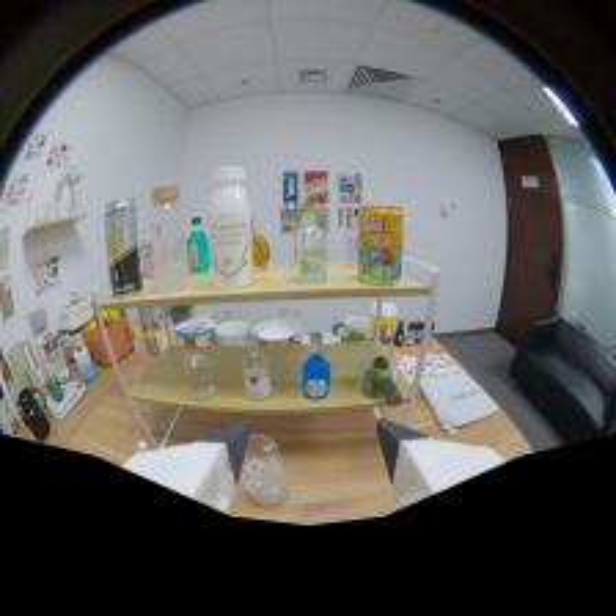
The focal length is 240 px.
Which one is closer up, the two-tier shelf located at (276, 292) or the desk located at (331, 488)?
the two-tier shelf

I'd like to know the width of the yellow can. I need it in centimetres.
4.8cm

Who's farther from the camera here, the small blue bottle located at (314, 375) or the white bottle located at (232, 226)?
the small blue bottle

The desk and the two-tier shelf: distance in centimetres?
33.6cm

